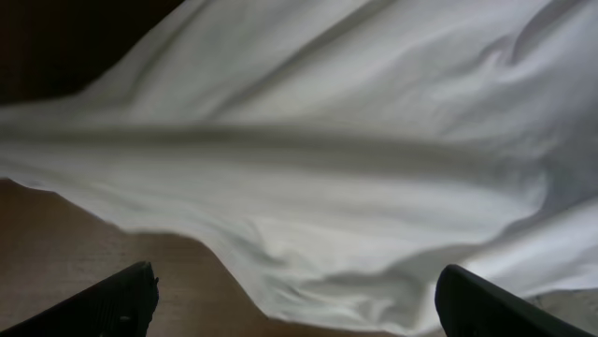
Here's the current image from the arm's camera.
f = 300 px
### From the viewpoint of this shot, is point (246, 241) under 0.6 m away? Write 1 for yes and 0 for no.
1

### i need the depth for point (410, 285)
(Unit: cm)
25.7 cm

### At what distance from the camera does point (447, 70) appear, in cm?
21.4 cm

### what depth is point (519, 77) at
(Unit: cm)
21.0 cm

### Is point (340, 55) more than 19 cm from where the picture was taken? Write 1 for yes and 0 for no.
1

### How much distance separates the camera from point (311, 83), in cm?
24.3 cm

